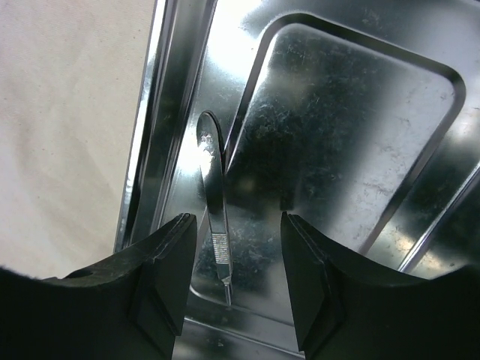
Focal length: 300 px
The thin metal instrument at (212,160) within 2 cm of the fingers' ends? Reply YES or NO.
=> NO
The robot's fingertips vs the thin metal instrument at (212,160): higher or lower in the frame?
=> lower
